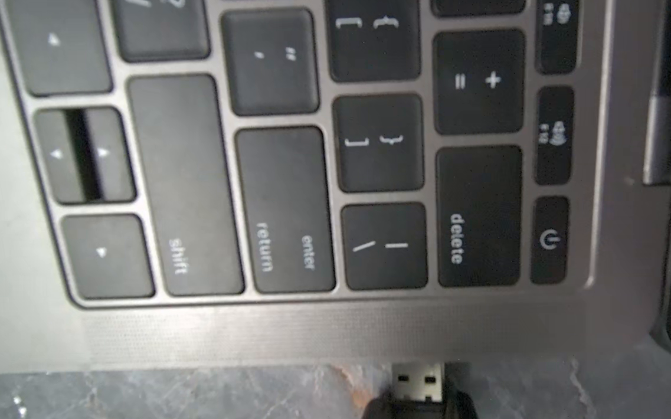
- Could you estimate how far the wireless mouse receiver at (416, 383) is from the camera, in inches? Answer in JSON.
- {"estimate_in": 3.6}
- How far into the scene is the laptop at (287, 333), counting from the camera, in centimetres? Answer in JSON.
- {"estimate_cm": 8.8}
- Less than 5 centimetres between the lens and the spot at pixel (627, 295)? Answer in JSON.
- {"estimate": false}
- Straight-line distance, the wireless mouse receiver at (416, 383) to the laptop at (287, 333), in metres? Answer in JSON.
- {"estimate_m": 0.031}
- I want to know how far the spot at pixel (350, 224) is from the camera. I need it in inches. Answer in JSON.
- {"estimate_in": 3.1}
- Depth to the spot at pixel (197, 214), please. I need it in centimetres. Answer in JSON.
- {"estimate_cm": 8.3}
